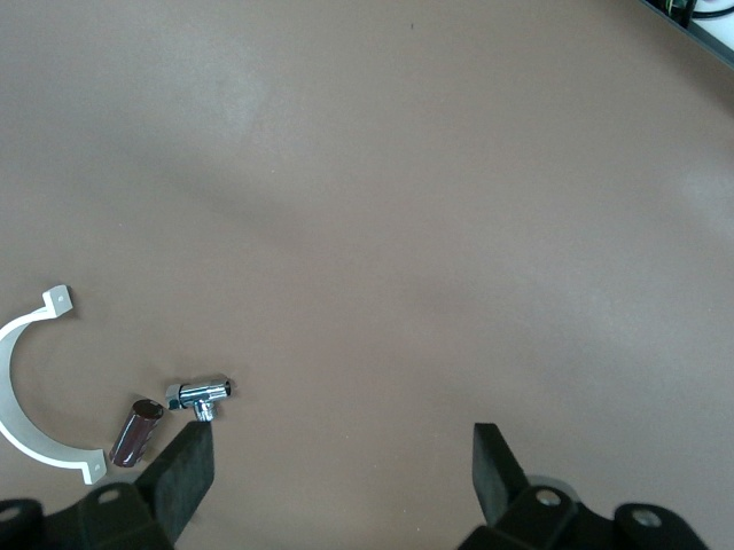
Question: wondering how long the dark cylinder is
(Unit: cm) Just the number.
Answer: 7.0

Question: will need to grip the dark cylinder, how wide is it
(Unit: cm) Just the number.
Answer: 2.7

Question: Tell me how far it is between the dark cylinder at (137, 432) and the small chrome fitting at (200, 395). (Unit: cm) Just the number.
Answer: 7.3

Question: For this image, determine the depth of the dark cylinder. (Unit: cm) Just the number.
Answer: 42.6

